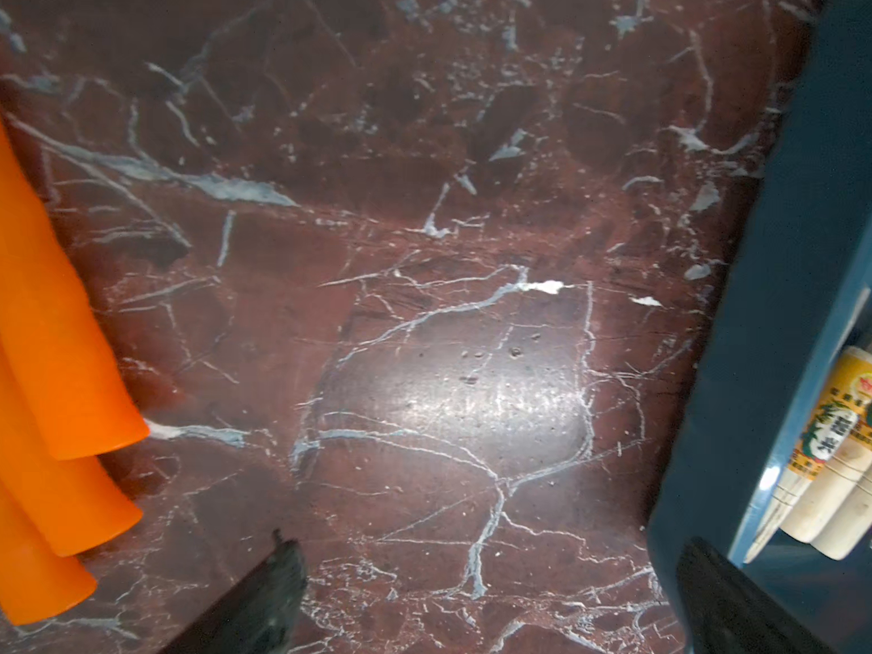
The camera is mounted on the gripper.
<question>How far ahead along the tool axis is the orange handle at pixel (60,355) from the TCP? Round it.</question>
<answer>about 6 cm</answer>
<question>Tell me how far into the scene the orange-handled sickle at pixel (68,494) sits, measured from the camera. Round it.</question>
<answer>about 16 cm</answer>
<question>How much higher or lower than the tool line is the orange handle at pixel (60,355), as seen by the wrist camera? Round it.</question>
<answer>up by 2 cm</answer>
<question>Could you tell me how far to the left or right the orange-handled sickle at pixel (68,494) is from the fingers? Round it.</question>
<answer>left by 17 cm</answer>
